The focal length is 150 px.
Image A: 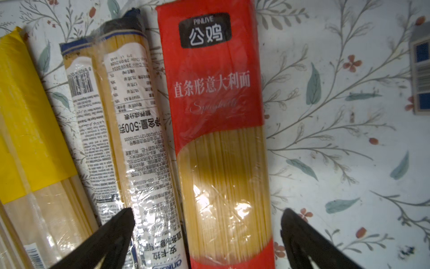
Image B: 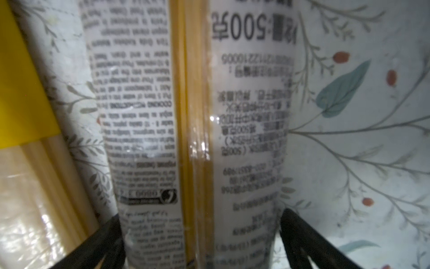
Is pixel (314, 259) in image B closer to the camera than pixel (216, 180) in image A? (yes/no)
Yes.
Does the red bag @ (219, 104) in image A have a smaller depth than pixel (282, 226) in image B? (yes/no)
No.
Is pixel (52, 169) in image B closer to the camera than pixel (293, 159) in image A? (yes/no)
Yes.
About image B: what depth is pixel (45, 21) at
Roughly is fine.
3 inches.
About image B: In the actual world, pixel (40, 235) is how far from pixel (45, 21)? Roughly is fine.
4 inches.
